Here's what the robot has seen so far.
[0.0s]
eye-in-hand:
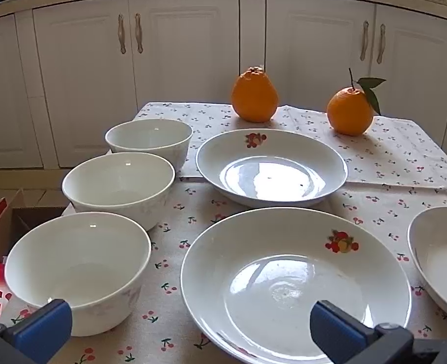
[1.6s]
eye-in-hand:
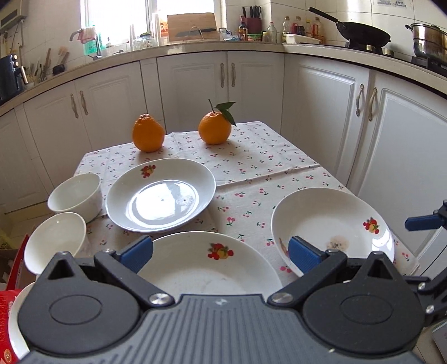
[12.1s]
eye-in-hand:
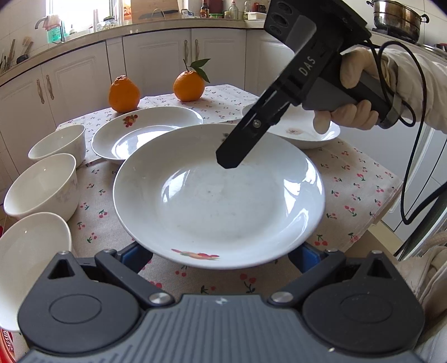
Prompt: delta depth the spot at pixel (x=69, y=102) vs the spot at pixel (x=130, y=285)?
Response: 75.0 cm

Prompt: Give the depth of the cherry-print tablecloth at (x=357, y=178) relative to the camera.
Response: 26.0 cm

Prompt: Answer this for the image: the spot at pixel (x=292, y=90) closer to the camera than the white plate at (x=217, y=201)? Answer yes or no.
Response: yes

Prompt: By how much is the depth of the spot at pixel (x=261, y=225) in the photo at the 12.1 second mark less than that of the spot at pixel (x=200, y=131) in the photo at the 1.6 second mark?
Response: 33.3 cm

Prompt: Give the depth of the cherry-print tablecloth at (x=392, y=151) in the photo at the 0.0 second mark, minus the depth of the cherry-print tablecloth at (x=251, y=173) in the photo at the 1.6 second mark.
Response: 15.4 cm

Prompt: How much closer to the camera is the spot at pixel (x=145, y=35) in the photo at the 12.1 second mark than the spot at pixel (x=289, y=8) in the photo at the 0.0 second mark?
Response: 30.2 cm

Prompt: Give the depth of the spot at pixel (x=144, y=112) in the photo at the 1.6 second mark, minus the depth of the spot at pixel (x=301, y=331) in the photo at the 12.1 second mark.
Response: 98.8 cm

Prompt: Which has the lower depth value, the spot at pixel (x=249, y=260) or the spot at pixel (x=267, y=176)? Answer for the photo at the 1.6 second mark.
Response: the spot at pixel (x=249, y=260)

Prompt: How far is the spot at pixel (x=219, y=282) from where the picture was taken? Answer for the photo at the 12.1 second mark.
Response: 15.5 cm

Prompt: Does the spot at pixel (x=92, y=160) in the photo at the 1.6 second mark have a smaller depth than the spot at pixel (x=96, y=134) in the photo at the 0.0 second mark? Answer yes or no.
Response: yes

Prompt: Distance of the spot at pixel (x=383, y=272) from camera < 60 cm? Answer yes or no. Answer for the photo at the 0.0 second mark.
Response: yes

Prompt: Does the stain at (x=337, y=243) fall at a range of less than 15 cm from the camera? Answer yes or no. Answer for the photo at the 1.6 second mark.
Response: no

